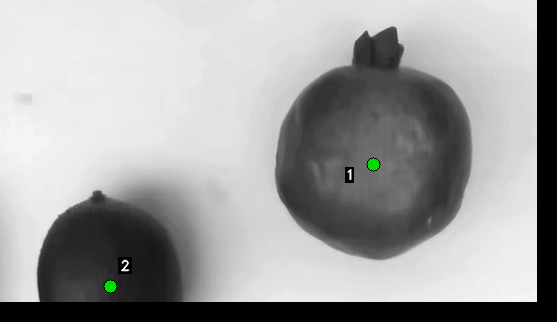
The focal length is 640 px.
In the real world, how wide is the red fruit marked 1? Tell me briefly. Maybe 80 mm.
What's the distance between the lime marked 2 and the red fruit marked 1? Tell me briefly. 115 mm
